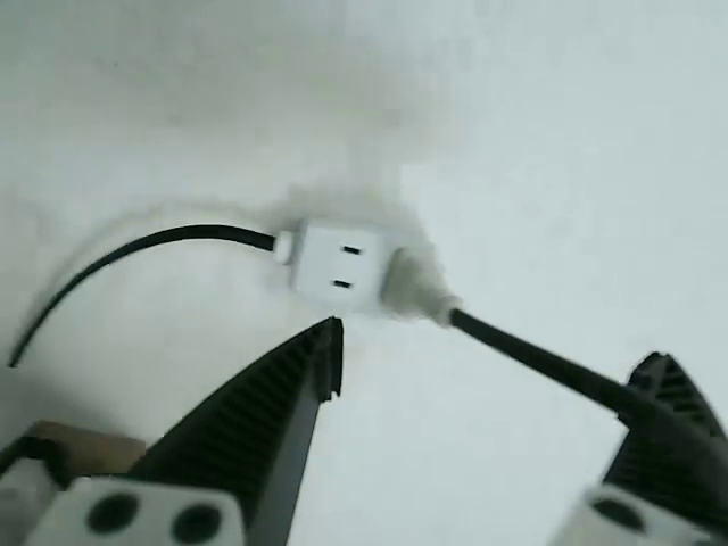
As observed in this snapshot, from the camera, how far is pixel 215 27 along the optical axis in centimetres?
16.8

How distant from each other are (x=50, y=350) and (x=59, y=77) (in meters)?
0.109

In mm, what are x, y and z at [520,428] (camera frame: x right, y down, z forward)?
(73, 73, 233)

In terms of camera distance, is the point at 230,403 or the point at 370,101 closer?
the point at 230,403

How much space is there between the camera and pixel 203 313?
0.208 meters

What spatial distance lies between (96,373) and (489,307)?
0.546 ft

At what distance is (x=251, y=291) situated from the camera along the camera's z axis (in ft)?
0.672

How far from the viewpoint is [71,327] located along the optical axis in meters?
0.210

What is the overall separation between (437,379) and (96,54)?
6.96 inches

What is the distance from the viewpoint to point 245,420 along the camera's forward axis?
9.6 cm

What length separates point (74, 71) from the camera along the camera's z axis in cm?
17.3

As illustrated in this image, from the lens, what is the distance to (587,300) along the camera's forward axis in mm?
208

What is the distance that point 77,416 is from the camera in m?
0.227

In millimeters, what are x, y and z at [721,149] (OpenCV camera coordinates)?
(130, -41, 185)

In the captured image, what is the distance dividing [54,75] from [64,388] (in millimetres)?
128

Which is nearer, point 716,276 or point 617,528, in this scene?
point 617,528

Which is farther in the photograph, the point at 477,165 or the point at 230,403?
the point at 477,165

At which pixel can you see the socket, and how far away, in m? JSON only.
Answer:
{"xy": [341, 264], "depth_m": 0.179}
